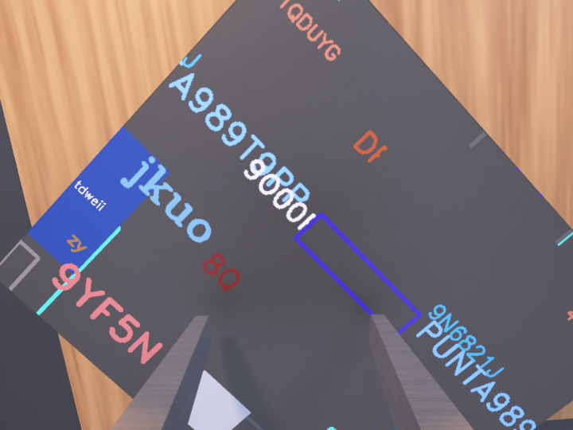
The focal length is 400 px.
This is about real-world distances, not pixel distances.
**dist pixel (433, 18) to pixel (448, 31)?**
0.9 centimetres

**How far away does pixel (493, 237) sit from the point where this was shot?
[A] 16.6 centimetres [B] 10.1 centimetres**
A

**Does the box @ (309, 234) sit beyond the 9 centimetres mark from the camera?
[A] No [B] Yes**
B

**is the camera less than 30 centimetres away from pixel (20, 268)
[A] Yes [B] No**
A

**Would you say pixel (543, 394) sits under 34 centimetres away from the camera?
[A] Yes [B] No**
A

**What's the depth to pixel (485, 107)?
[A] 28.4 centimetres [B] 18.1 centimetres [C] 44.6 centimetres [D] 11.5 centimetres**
B

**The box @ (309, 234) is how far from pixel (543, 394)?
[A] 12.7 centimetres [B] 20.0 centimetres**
A

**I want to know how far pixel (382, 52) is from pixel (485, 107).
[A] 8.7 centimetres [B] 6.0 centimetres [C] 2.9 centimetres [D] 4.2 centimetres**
B

